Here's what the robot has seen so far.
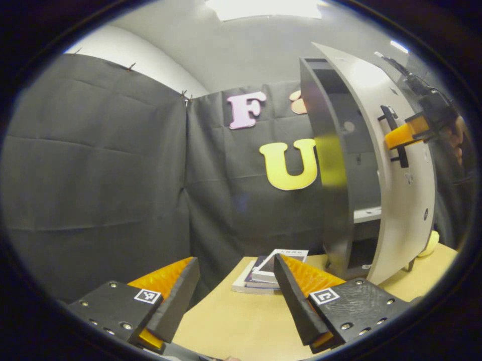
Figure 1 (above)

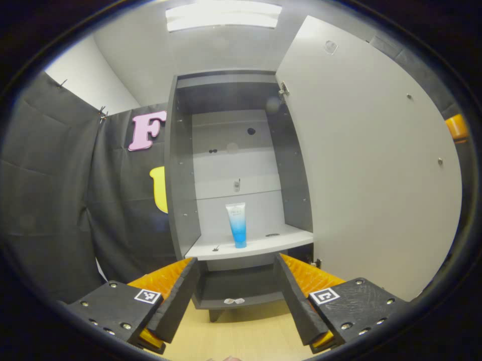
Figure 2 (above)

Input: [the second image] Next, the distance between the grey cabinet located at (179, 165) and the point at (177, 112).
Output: The estimated distance from the point at (177, 112) to the grey cabinet located at (179, 165) is 21.2 centimetres.
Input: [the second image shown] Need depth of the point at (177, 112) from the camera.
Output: The camera is separated from the point at (177, 112) by 47.9 centimetres.
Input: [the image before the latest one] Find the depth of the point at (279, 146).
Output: Measured from the camera, the point at (279, 146) is 95.3 centimetres away.
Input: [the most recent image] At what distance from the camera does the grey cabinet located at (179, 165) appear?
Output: From the lens, the grey cabinet located at (179, 165) is about 48.7 centimetres away.
